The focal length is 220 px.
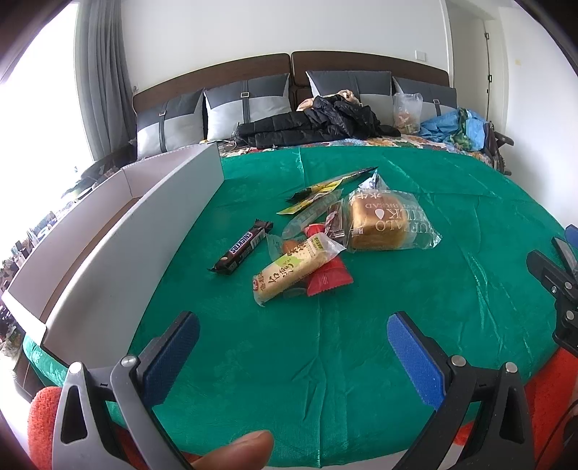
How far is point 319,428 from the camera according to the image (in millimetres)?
123

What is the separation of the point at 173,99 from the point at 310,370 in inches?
66.72

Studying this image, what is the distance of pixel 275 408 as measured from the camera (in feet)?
0.455

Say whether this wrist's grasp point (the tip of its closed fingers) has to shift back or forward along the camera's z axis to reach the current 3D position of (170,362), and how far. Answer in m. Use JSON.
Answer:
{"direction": "back", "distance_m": 0.057}

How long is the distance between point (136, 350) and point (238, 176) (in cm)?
42.7

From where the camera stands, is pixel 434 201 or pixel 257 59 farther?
pixel 257 59

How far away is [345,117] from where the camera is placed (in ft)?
2.954

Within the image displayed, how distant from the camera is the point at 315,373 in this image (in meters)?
0.160

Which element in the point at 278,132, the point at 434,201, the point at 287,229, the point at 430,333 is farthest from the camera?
the point at 278,132

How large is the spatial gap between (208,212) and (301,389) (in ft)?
1.073

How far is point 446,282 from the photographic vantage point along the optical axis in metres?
0.210

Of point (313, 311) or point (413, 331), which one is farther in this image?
point (313, 311)

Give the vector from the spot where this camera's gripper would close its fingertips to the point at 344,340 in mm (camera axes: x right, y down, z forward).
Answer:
(46, 46, 49)

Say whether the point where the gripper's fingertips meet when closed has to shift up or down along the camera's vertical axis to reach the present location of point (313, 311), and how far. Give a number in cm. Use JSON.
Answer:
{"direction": "down", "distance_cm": 2.5}

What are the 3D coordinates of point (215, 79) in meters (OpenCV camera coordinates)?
(-0.518, -1.144, 1.116)

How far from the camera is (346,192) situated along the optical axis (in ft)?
1.229

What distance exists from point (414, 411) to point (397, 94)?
159.0 centimetres

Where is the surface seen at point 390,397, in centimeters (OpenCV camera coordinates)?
(7.7, 11.7, 13.3)

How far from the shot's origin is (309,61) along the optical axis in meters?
1.072

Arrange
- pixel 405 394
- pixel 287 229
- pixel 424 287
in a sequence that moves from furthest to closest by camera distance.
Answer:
pixel 287 229 → pixel 424 287 → pixel 405 394

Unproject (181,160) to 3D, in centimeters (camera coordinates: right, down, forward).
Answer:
(-25.2, -20.1, 43.7)

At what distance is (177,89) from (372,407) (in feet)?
5.989

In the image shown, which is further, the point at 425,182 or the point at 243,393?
the point at 425,182

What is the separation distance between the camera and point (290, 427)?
0.412ft

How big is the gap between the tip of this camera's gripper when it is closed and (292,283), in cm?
7.6

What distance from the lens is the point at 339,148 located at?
1.975 feet

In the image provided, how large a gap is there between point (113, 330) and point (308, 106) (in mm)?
1285
